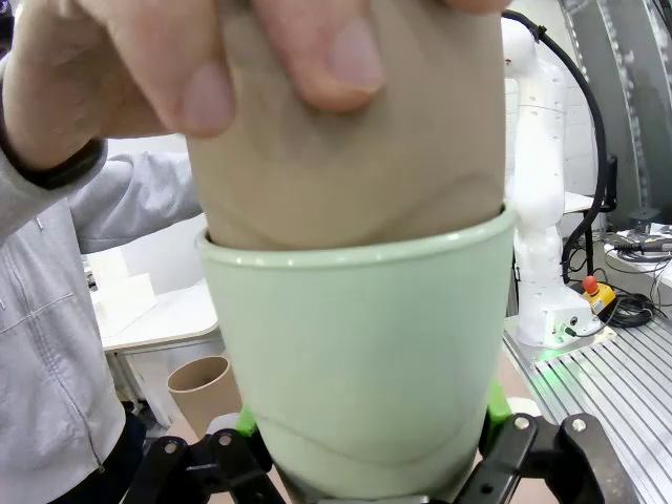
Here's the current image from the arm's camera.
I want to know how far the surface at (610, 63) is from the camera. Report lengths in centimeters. 245.4
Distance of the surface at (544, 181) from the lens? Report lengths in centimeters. 64.4
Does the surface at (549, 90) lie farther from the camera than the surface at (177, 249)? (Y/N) N
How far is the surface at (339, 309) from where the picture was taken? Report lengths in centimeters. 6.5
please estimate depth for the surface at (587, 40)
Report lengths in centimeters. 260.7
